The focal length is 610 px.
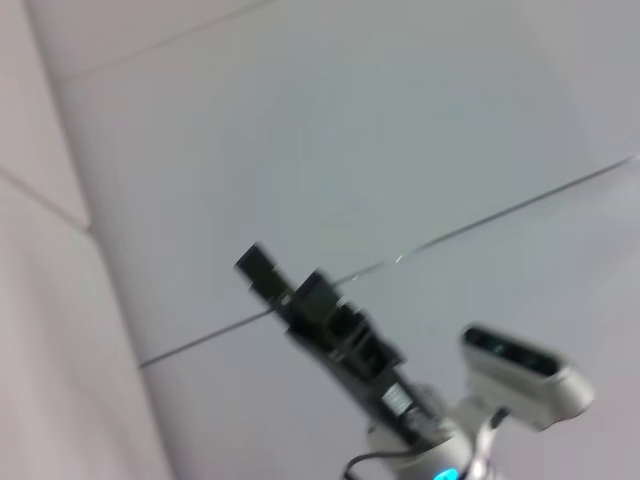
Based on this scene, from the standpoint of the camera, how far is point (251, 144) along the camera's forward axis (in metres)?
0.74

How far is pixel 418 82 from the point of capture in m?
0.75

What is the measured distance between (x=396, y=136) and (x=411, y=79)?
75mm

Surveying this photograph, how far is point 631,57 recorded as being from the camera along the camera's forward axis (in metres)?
0.74

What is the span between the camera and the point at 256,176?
0.73 meters

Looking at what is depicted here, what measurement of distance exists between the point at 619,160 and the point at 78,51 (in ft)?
2.20

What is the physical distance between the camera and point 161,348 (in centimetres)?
70.2

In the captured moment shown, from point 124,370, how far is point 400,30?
1.697ft

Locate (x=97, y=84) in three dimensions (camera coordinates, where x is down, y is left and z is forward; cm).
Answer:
(-19.7, 26.8, 76.4)

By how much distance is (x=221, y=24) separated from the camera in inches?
30.32

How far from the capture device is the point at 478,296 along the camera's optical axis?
698 millimetres

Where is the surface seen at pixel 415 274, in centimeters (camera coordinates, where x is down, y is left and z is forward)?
(3.7, -11.8, 70.5)

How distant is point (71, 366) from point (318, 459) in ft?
0.95

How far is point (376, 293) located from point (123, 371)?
0.29 meters

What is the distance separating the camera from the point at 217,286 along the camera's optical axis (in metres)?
0.71

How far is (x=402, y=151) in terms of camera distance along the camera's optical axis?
0.73 metres

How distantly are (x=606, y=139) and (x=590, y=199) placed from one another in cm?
7.6

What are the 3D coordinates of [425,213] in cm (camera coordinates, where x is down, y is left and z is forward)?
(-3.5, -13.2, 71.7)
